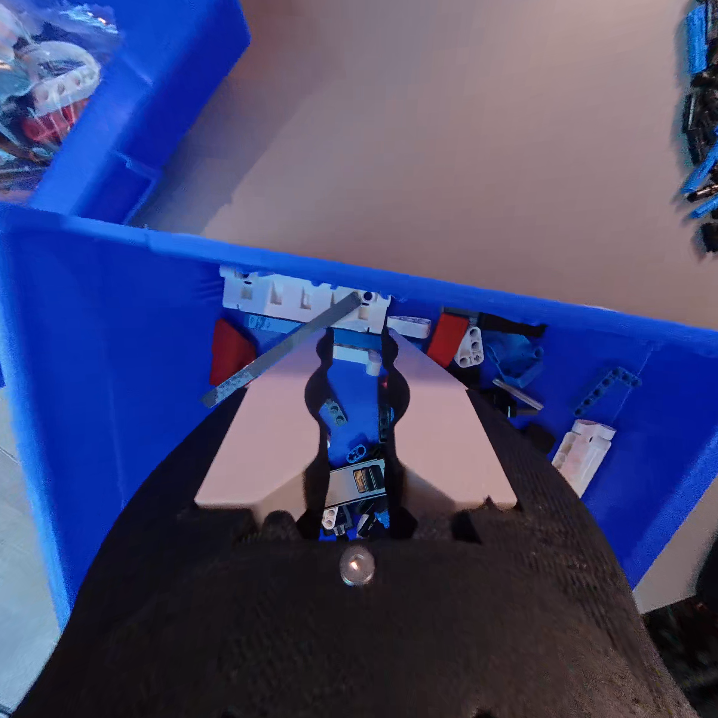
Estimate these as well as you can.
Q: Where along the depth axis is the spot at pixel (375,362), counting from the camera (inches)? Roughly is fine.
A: 7
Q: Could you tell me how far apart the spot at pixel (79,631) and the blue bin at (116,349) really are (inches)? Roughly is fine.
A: 3
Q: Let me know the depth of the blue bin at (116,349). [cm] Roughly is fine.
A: 10
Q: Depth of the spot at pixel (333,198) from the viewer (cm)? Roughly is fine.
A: 16
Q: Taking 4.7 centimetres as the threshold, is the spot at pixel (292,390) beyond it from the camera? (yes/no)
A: yes
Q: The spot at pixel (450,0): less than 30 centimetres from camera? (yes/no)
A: yes
